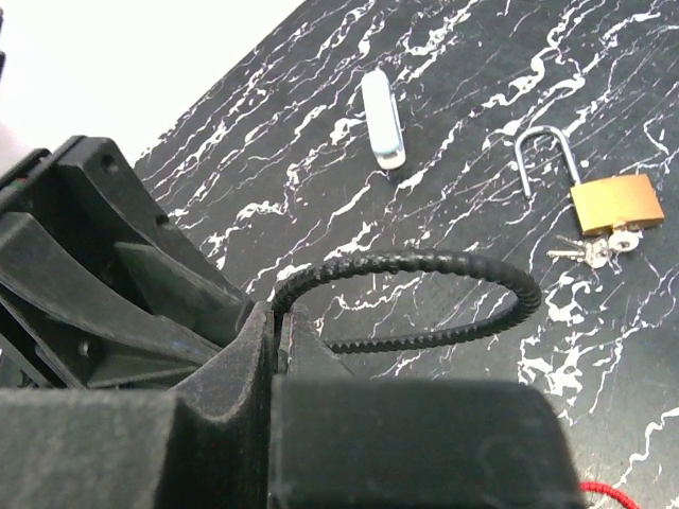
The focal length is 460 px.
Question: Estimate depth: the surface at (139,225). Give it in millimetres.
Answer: 179 mm.

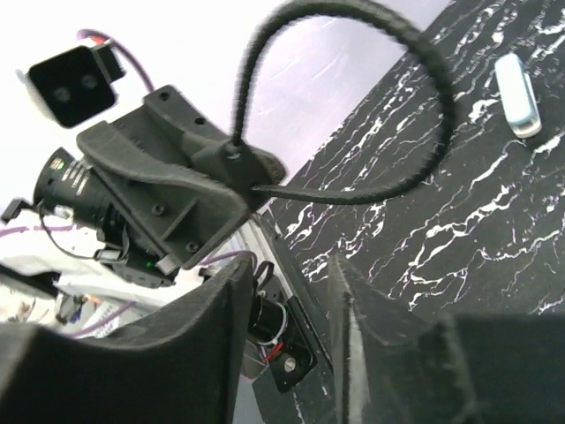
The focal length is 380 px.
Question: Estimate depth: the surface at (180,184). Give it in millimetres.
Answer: 195 mm.

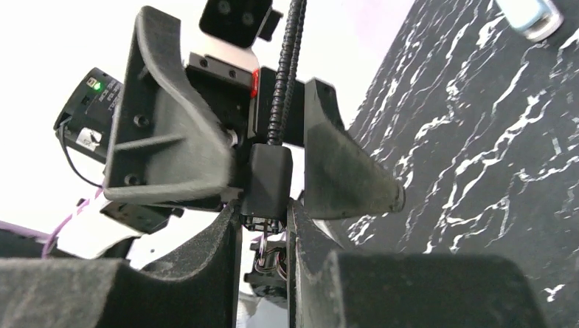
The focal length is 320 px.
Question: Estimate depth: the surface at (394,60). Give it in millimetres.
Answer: 635 mm.

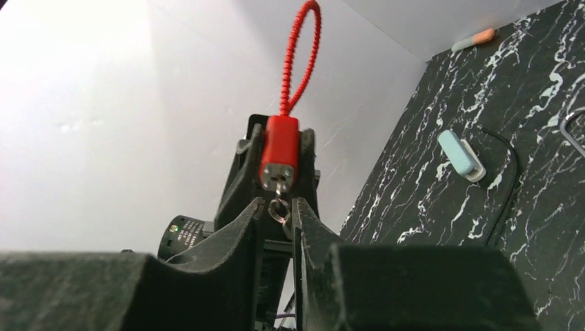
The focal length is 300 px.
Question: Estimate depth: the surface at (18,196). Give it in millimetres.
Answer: 676 mm.

